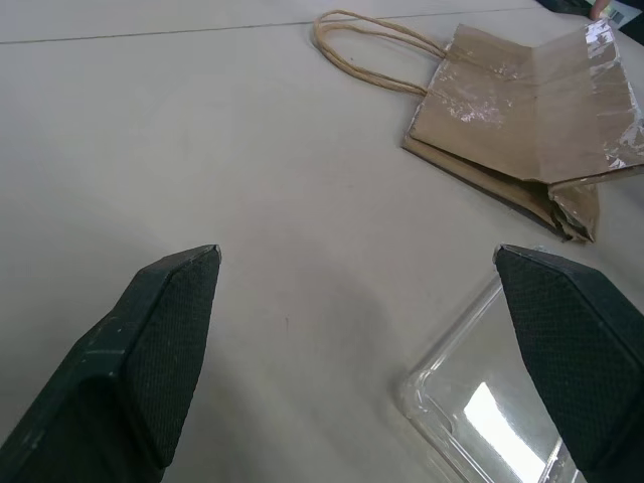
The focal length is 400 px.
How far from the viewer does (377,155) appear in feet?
0.72

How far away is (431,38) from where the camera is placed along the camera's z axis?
33.4cm

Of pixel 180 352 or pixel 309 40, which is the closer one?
pixel 180 352

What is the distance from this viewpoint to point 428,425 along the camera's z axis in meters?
0.13

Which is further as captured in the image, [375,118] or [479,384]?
[375,118]

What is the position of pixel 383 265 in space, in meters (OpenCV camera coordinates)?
(0.027, 0.010, 0.171)

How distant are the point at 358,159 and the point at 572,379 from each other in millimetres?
162

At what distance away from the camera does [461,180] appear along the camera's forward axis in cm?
23.0

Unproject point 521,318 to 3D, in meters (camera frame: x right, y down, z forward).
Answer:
(0.044, 0.017, 0.088)

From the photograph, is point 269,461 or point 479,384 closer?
point 269,461

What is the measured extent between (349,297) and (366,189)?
6.7cm

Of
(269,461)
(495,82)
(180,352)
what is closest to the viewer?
(180,352)

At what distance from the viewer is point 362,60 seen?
0.28m

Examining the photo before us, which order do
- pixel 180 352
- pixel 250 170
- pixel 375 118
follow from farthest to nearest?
1. pixel 375 118
2. pixel 250 170
3. pixel 180 352

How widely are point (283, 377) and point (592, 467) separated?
86mm

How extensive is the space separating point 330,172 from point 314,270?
62 mm

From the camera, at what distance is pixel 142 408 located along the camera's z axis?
0.06 metres

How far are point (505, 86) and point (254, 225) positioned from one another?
254 millimetres

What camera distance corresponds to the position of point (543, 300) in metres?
0.08

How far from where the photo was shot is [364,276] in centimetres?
16.4

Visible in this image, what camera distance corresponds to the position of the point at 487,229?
210 mm

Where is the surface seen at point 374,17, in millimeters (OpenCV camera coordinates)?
(44, -187, 325)

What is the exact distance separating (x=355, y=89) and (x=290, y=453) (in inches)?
8.45
